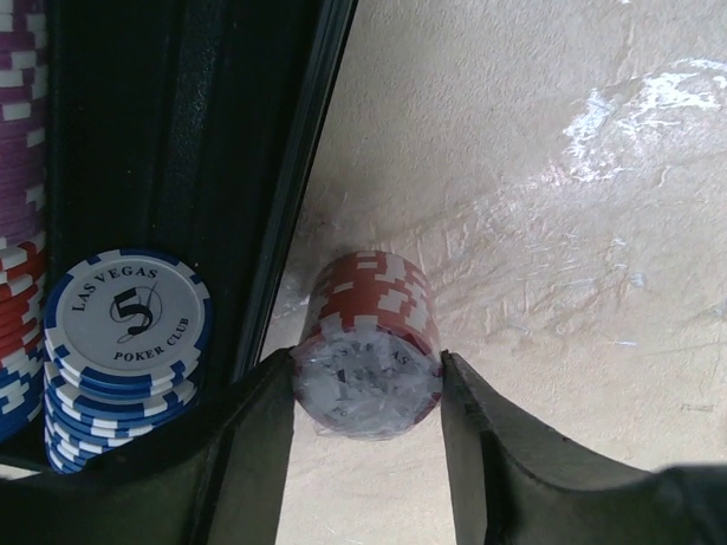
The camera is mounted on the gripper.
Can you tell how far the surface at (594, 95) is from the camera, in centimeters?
~12.9 cm.
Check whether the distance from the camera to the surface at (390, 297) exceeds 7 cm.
Yep.
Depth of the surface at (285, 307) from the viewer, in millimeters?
~167 mm.
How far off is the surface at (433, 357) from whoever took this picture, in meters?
~0.127 m.
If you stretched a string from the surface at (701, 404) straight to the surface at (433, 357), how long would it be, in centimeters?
~12.4 cm.
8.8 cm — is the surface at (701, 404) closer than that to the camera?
Nope.
